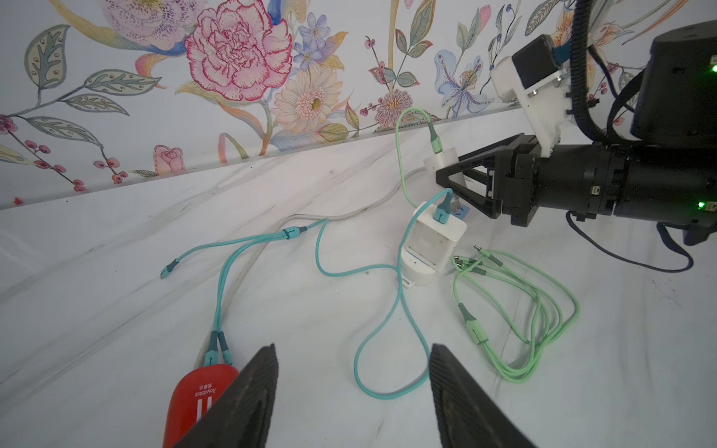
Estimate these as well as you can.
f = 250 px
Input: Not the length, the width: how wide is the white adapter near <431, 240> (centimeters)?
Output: 5.0 cm
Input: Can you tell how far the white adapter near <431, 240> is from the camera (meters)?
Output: 0.272 m
